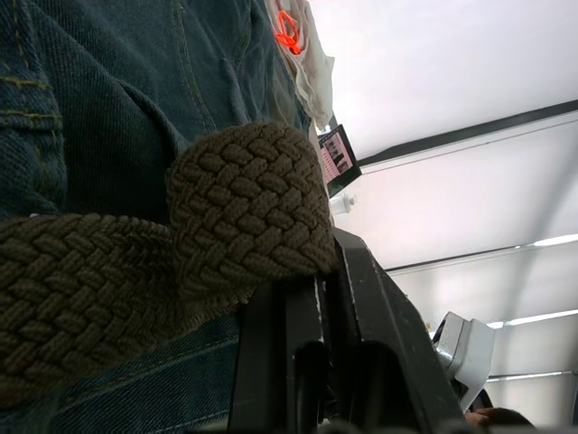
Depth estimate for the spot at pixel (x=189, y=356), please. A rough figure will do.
15 centimeters
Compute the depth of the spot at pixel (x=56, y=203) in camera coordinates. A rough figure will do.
9 centimeters
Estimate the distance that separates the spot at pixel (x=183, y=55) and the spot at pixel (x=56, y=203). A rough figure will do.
15 centimeters
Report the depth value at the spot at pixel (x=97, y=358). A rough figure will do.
8 centimeters
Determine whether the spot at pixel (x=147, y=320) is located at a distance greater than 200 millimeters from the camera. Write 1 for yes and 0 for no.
0
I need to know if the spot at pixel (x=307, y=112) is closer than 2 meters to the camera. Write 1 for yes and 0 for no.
1
